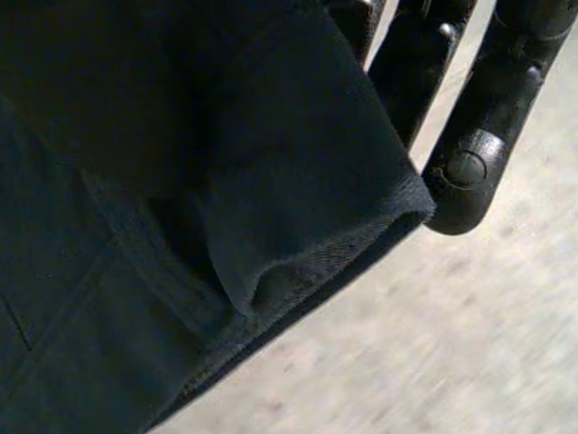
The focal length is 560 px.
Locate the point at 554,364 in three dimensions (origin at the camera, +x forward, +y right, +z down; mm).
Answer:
(666, 313, 175)

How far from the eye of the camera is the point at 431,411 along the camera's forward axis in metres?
0.61

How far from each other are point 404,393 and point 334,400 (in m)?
0.08

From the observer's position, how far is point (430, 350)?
645 millimetres

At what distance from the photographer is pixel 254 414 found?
0.57m

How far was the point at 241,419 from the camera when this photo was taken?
0.57 meters

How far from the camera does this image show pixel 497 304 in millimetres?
692

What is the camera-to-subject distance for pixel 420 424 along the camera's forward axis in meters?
0.60

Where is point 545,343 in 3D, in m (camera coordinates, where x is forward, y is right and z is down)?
(0.679, 0.309, 0.152)

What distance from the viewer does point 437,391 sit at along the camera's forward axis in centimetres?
62.2

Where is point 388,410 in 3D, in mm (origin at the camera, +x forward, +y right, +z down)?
(602, 106, 207)

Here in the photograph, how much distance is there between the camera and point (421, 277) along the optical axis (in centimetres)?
69.1

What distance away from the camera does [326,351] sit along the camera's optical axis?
62.0cm
